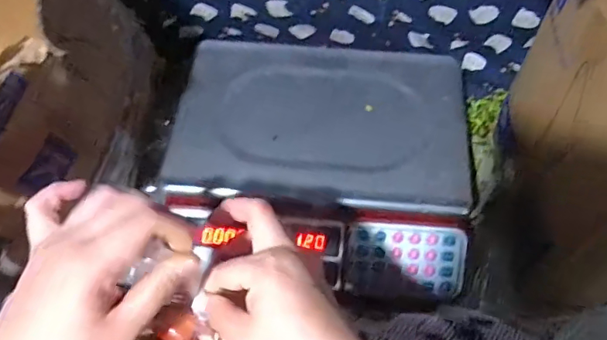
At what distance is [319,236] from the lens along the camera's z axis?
54.6 centimetres

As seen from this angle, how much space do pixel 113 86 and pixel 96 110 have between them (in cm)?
3.5

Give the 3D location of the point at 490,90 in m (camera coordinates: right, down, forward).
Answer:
(0.273, -0.116, 0.707)

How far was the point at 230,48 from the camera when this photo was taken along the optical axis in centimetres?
64.5

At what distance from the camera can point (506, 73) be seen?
0.70m

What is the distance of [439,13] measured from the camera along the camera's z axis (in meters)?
0.62

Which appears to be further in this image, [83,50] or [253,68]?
[253,68]

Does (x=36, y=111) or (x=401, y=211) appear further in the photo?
(x=401, y=211)

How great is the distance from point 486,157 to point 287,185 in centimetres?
30.9

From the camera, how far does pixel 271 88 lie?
600 millimetres

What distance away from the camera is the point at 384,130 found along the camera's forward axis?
1.860 feet

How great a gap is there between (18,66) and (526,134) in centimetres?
49.7

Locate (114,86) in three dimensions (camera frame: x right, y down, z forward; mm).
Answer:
(-194, -86, 511)

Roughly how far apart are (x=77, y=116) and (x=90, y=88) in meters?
0.03

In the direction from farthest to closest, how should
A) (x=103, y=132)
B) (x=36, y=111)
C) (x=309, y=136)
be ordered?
(x=309, y=136), (x=103, y=132), (x=36, y=111)

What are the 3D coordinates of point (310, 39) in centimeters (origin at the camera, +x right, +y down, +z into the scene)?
(1.0, -18.0, 67.4)

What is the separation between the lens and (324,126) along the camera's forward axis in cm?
57.6

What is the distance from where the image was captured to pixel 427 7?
2.008 ft

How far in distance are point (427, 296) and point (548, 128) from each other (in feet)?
0.74

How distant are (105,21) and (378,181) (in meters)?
0.33

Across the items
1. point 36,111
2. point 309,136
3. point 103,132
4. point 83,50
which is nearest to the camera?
point 36,111

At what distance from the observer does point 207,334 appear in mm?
340

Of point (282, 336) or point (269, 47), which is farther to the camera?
point (269, 47)
